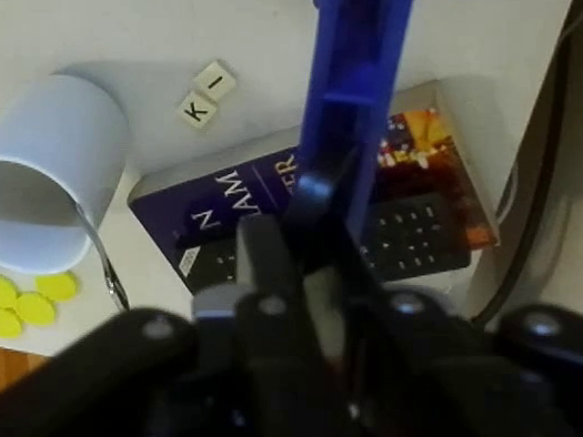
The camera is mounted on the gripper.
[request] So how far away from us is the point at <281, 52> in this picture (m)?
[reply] Roughly 0.442 meters.
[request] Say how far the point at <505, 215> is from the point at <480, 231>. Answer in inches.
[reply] Roughly 2.3 inches.
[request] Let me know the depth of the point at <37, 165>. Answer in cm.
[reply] Roughly 38.1 centimeters.
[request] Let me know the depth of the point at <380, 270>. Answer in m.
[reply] Roughly 0.465 meters.
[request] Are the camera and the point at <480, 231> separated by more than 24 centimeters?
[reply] Yes.
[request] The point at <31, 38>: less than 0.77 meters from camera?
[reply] Yes.
